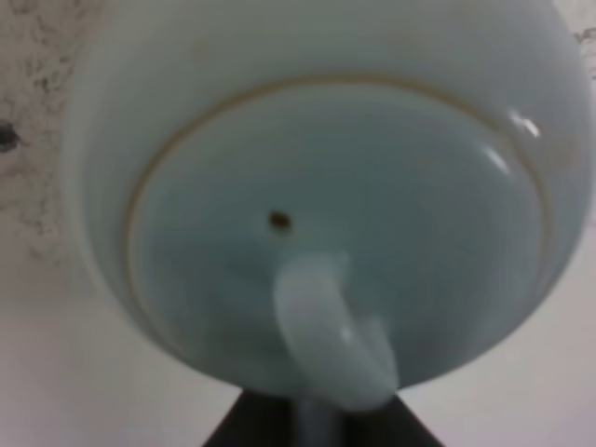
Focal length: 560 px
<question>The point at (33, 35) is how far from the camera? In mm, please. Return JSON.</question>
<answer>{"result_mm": 119}</answer>
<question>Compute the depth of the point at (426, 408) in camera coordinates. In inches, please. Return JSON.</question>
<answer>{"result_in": 8.4}</answer>
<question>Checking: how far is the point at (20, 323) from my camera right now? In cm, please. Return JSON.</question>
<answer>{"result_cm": 17.3}</answer>
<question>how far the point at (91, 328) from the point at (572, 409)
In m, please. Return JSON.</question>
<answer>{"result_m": 0.178}</answer>
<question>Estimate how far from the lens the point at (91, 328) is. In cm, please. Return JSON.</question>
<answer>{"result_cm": 17.6}</answer>
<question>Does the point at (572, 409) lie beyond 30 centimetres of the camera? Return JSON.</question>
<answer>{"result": false}</answer>
